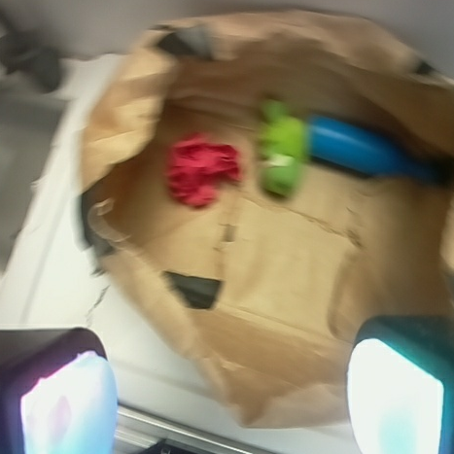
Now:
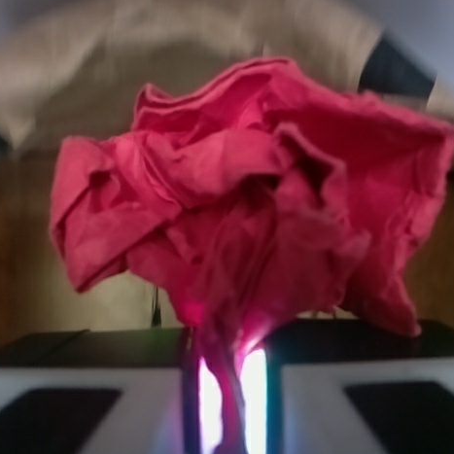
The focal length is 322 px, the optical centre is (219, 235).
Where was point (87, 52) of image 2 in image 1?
[276, 30]
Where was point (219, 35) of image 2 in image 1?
[337, 46]
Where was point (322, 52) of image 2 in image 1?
[391, 59]
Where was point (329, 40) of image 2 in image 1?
[395, 54]
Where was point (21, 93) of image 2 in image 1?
[238, 38]
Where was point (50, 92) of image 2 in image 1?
[251, 43]
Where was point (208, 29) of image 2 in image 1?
[333, 41]
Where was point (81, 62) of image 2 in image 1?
[271, 34]
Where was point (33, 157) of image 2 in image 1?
[179, 107]
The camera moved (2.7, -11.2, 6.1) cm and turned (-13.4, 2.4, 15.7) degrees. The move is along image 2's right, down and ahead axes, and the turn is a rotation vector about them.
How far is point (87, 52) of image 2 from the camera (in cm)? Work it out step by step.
In image 1: (276, 30)
Lens distortion: too large to triangulate
Depth: about 9.4 cm
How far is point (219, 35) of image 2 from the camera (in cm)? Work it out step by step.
In image 1: (337, 46)
Lens distortion: too large to triangulate
Depth: about 10.6 cm
